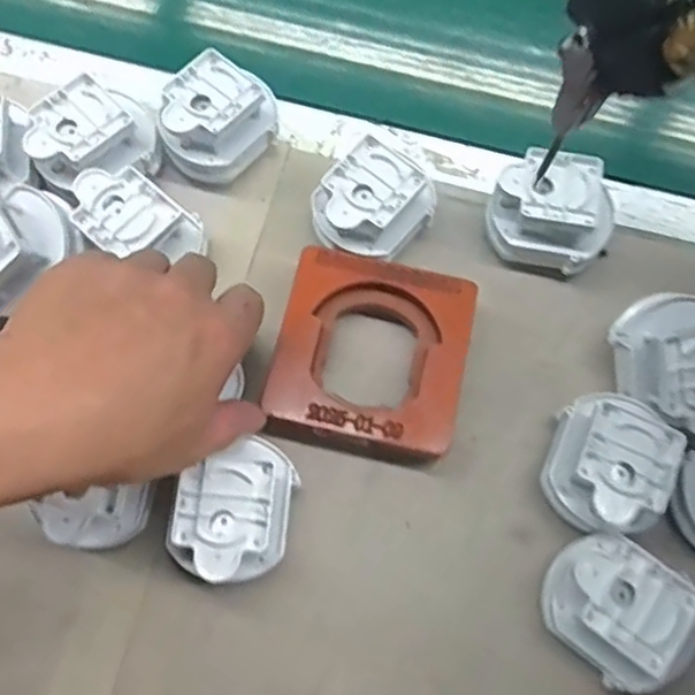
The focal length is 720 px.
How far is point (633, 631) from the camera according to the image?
32.5cm

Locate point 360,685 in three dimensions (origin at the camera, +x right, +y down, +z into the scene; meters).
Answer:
(0.007, 0.167, 0.358)

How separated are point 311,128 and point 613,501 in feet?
0.929

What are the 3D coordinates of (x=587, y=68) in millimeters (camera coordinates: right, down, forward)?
(63, -73, 189)

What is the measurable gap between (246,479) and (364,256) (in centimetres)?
14.3

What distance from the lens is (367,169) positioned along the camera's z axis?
0.396 metres

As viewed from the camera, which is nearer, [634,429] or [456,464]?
[634,429]

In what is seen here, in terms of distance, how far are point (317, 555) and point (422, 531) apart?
0.188 feet

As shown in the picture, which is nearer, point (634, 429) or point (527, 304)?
point (634, 429)

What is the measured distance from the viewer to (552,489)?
1.224 ft

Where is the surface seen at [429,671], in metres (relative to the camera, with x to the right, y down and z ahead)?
(0.041, 0.162, 0.363)

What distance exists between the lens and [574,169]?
0.401 metres

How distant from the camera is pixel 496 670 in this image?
1.183ft

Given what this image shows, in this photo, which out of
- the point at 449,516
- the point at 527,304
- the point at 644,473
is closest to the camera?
the point at 644,473

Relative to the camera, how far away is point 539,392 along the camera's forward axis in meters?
0.404

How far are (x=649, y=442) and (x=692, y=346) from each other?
0.176ft

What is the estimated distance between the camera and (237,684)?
357 mm

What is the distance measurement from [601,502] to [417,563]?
9.9cm

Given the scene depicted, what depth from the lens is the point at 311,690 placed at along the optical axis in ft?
1.167

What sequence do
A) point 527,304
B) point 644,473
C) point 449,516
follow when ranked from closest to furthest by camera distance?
point 644,473 → point 449,516 → point 527,304

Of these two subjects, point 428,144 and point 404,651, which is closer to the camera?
point 404,651

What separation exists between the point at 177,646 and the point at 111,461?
0.144 meters

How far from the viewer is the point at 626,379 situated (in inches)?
15.27
